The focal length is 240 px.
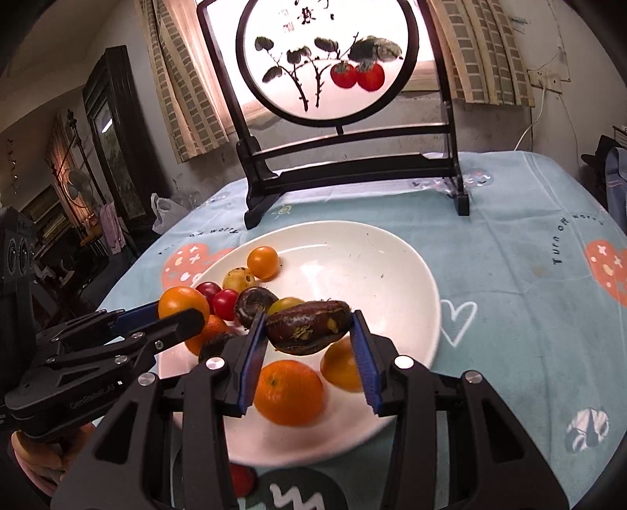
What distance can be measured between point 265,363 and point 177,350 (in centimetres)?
9.6

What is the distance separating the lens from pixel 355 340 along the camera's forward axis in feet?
0.33

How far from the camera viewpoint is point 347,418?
125 millimetres

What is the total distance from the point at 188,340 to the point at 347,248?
18.5 centimetres

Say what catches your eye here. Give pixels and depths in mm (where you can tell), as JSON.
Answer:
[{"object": "dark brown wrinkled fruit", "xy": [308, 326], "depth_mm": 101}, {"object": "red tomato", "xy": [241, 479]}]

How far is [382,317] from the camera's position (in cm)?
18.9

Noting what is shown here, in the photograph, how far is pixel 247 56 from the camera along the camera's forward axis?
30.1 cm

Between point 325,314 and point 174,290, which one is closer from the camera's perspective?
point 325,314

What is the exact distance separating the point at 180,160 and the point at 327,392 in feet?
4.07

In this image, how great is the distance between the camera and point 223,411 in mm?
62

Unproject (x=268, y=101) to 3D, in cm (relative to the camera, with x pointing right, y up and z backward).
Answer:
(-7.2, 26.7, -34.9)

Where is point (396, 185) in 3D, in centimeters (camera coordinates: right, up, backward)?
(14.9, 12.2, -38.6)

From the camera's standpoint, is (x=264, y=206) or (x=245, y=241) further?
(x=264, y=206)

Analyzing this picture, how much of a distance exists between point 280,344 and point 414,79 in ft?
3.18

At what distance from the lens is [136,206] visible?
1.32 m

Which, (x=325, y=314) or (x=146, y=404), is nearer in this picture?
(x=146, y=404)

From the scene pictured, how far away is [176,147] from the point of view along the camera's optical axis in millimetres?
962

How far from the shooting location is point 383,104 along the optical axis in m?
0.27
